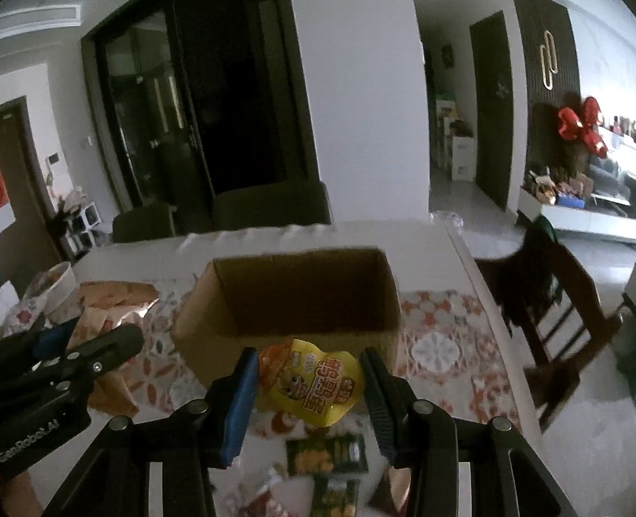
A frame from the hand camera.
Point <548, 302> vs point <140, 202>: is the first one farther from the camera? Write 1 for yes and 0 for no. 0
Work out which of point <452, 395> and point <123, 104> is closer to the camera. point <452, 395>
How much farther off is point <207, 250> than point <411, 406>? 66.7 centimeters
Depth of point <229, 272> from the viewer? 36.8 centimeters
